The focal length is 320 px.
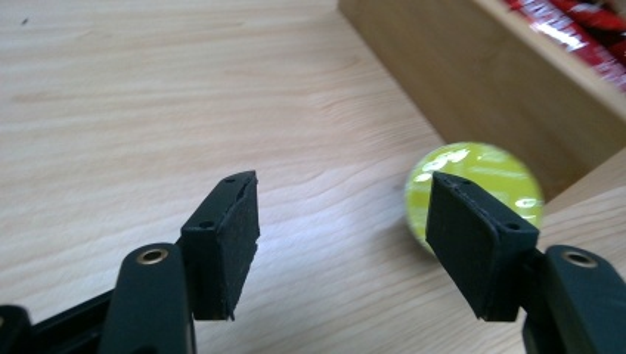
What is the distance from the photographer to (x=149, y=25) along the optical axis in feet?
0.771

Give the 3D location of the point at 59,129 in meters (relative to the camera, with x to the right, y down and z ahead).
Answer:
(-0.137, -0.026, 0.172)

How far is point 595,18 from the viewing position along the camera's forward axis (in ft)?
0.489

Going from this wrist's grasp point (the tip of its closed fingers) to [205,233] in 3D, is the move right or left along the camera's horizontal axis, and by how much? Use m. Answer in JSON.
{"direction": "left", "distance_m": 0.032}

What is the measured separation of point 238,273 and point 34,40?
240 mm

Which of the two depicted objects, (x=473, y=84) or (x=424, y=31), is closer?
(x=473, y=84)

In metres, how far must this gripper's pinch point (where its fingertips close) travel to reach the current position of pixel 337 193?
0.057

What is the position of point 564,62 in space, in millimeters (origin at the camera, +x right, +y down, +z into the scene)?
(103, -47, 130)

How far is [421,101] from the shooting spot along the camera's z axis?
21.0 cm

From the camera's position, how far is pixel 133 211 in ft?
0.494

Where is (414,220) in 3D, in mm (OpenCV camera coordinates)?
(41, 18, 130)

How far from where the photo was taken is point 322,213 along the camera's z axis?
0.163m

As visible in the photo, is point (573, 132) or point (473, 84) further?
point (473, 84)

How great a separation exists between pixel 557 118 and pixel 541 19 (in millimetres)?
52

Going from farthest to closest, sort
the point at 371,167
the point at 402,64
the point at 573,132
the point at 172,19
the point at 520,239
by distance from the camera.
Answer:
the point at 172,19
the point at 402,64
the point at 371,167
the point at 573,132
the point at 520,239

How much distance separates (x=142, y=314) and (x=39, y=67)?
223 millimetres

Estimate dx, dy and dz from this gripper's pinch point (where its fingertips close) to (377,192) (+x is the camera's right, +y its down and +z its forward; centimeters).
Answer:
(2.5, 0.1, 6.0)

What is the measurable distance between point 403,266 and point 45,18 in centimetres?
28.8

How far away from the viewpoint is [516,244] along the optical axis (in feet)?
0.218

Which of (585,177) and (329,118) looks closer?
(585,177)

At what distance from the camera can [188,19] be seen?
9.64 inches

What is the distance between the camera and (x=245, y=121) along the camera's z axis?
0.191 metres

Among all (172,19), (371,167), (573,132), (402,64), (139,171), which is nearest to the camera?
(573,132)

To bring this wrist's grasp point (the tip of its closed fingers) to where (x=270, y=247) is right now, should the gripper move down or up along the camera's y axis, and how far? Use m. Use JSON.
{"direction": "down", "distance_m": 0.025}

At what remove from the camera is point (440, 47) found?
18.4 centimetres

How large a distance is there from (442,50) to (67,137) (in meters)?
0.212

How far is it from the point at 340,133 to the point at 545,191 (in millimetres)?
108
